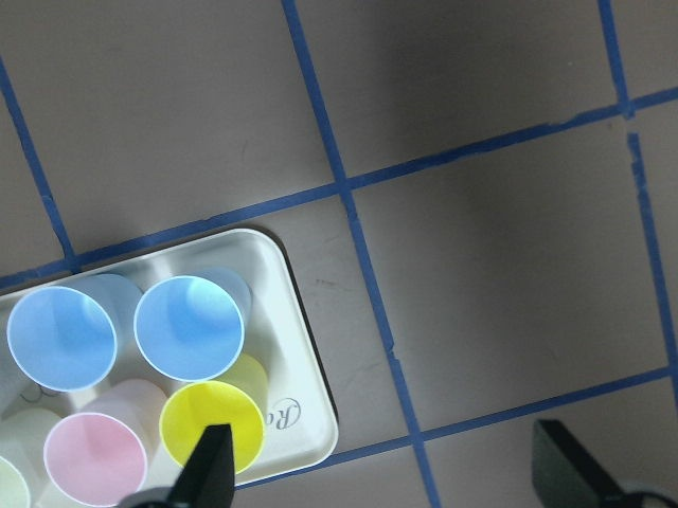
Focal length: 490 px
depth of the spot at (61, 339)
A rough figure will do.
382 mm
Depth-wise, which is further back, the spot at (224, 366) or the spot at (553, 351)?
The spot at (553, 351)
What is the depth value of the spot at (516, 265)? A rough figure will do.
423 mm
